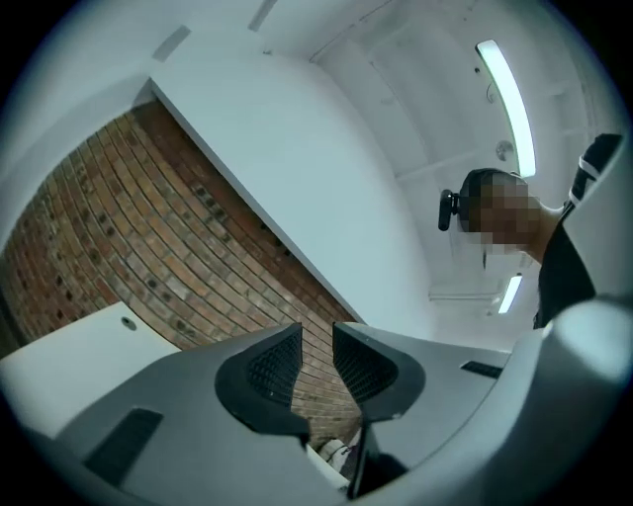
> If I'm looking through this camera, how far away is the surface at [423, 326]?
approx. 216 cm
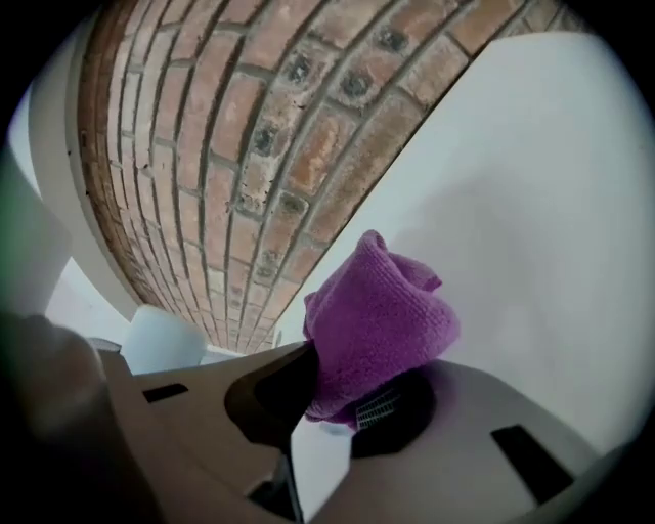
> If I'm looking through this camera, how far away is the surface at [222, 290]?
approx. 38 cm
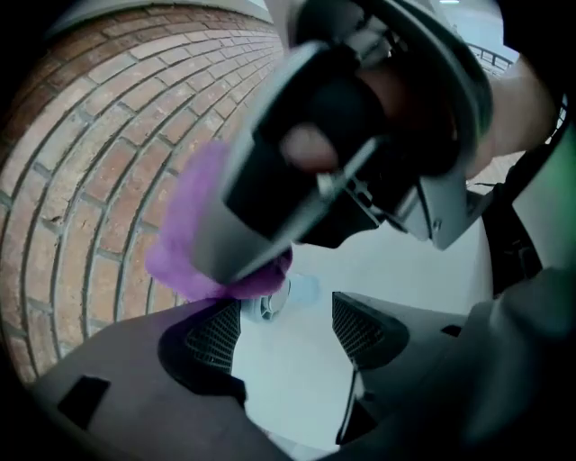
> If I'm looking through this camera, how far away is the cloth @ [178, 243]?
approx. 8 cm
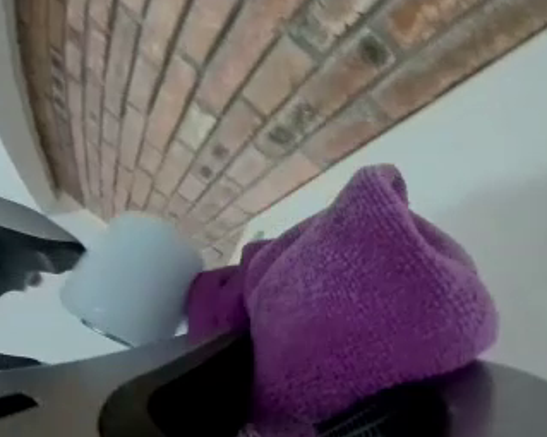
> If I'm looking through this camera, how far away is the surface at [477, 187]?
approx. 17 cm
